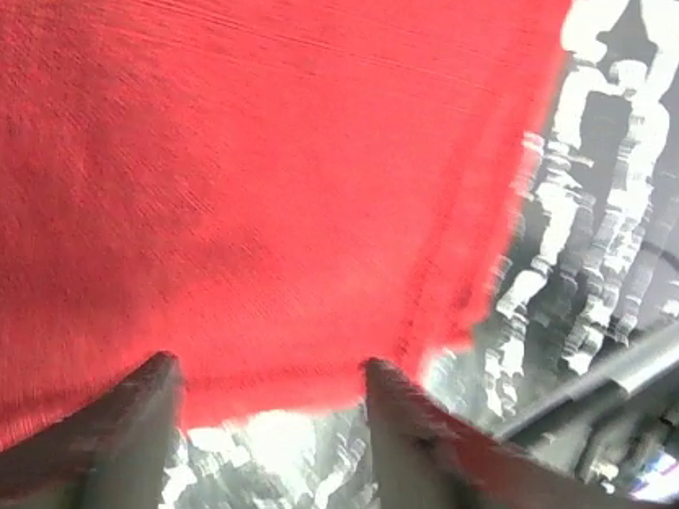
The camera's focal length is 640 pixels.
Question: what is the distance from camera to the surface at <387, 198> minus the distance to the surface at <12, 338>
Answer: The surface at <387, 198> is 5.8 cm farther back.

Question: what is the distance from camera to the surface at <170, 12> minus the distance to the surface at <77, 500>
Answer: The surface at <170, 12> is 5.3 cm farther back.

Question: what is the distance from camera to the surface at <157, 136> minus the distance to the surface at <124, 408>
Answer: The surface at <157, 136> is 3.0 cm farther back.

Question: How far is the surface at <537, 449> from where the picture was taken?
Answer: The surface at <537, 449> sits about 35.1 cm away.

